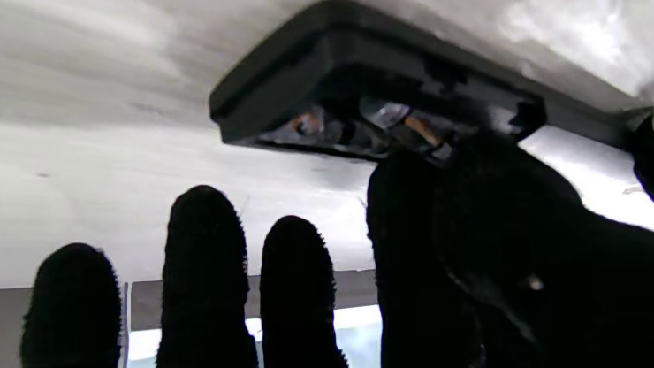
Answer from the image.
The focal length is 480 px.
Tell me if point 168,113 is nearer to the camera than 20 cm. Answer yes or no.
Yes

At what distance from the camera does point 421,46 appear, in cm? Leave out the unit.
8

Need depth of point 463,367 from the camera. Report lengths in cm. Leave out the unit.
9

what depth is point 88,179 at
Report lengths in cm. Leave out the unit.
13

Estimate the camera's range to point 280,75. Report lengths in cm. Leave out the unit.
8

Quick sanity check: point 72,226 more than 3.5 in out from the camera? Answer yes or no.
Yes

